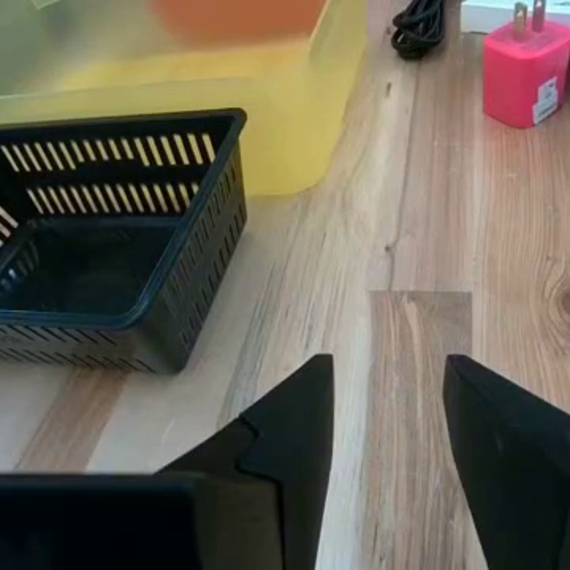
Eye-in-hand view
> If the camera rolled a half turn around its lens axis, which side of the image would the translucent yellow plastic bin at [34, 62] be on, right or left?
right
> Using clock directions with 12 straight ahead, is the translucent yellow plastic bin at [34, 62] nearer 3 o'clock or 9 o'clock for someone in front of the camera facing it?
3 o'clock
